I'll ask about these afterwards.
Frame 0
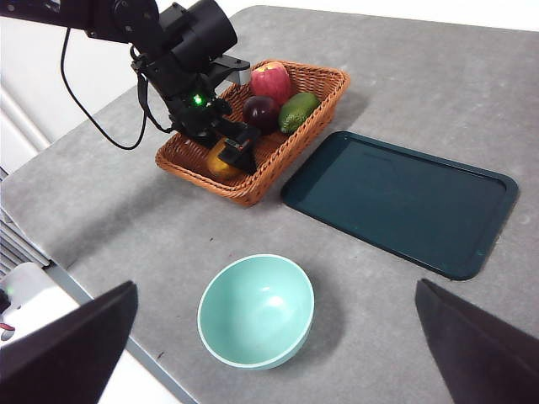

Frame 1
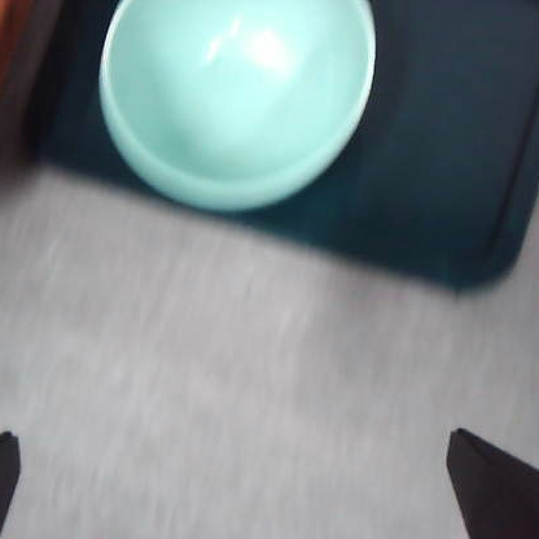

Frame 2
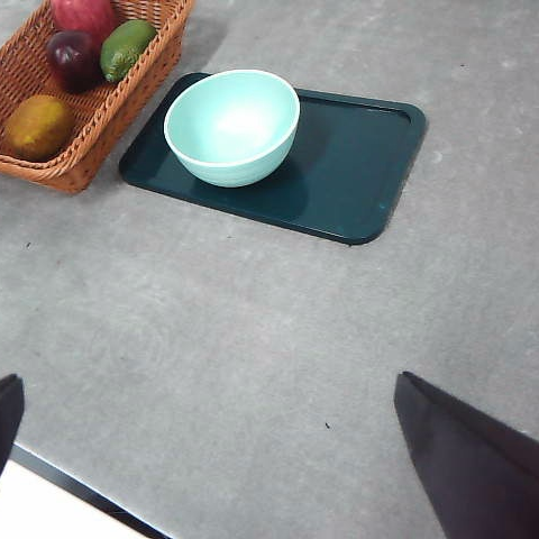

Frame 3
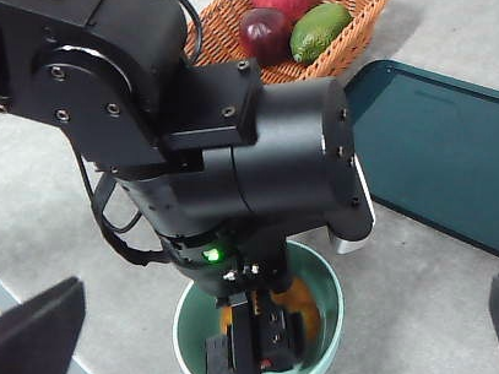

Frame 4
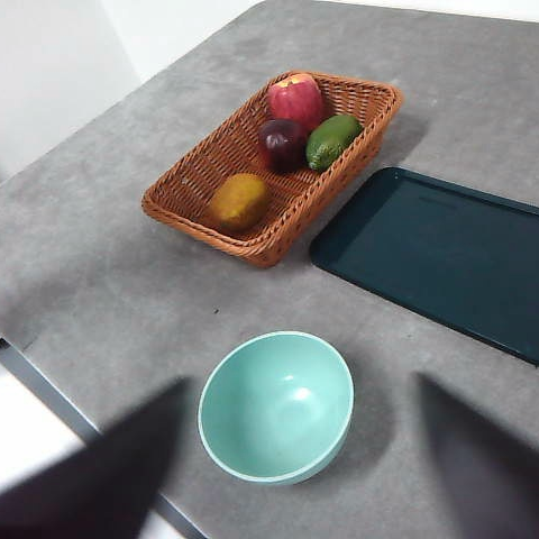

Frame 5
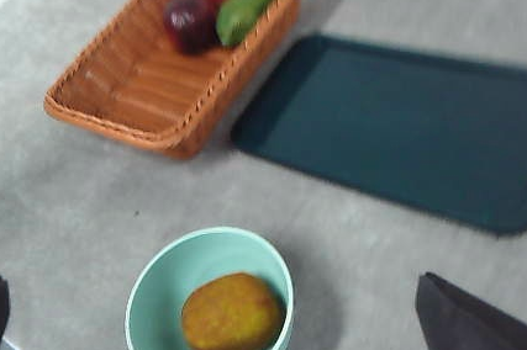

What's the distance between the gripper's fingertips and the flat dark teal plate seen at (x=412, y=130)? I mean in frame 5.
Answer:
~15.4 inches
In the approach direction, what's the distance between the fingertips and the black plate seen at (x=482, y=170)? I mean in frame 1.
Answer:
~7.5 inches
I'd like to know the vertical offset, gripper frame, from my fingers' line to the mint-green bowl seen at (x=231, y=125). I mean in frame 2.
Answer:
up: 0.9 inches
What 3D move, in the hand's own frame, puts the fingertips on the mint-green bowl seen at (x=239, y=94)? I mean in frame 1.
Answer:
right: 0.1 inches, up: 2.6 inches, forward: 8.8 inches
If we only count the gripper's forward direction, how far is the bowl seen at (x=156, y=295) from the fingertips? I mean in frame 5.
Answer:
~9.4 inches
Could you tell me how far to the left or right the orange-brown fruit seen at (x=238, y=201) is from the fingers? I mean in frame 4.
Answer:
left: 2.6 inches
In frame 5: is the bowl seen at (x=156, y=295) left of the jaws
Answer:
yes
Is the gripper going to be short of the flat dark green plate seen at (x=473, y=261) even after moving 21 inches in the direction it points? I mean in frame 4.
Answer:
no
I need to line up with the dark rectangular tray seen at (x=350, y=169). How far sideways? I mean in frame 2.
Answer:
right: 5.0 inches
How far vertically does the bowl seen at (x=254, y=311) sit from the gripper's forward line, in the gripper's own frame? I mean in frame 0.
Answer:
down: 7.7 inches
